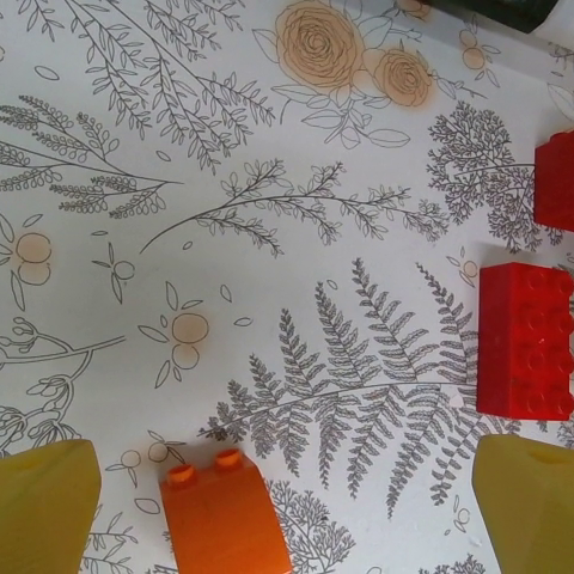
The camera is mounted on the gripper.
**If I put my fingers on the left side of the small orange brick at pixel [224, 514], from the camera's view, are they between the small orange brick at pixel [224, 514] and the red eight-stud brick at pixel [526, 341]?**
no

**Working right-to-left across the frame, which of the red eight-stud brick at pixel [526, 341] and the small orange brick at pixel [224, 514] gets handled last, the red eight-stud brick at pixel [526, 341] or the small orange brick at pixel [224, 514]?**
the small orange brick

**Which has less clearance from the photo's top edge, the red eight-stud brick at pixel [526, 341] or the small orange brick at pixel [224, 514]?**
the red eight-stud brick

